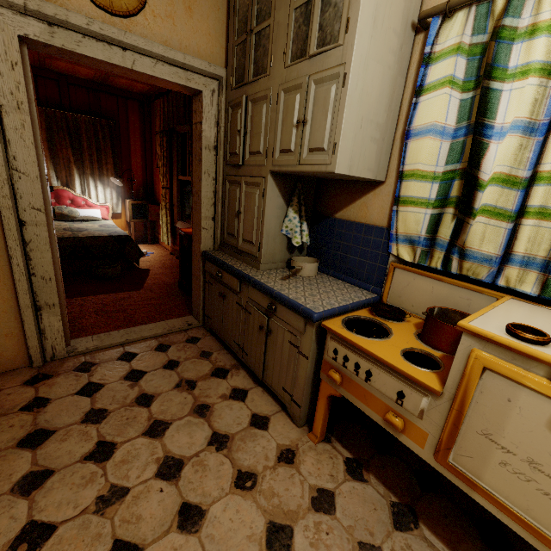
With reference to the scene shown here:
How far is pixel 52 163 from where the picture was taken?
489 cm

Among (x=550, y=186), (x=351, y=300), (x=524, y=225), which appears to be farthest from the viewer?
(x=351, y=300)

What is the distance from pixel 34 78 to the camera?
14.8 feet

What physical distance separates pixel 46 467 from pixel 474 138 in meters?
2.63

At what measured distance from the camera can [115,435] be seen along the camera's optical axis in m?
1.59

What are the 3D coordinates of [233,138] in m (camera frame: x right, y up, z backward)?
(-0.33, 1.10, -2.21)

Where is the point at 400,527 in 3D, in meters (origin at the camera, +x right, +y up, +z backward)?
(0.58, -1.17, -1.28)

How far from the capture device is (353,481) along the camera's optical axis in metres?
1.46

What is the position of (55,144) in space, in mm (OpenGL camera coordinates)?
(-3883, 2318, -4863)

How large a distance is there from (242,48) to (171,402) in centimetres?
257

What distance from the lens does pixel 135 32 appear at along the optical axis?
186 cm

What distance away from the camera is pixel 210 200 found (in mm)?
2520

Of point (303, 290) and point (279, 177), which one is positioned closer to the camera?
point (303, 290)

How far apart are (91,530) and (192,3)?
317 centimetres

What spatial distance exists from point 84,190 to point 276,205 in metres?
5.03

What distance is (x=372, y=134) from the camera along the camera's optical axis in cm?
157

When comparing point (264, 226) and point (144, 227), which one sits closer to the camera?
point (264, 226)

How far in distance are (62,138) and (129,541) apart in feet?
19.6

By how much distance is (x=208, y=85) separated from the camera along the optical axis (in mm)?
2227

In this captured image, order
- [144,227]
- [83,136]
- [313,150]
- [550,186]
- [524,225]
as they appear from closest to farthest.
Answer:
[550,186] → [524,225] → [313,150] → [83,136] → [144,227]

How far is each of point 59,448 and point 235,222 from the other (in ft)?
6.03

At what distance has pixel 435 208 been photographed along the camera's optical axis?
1518mm

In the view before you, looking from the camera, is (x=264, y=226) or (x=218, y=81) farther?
(x=218, y=81)
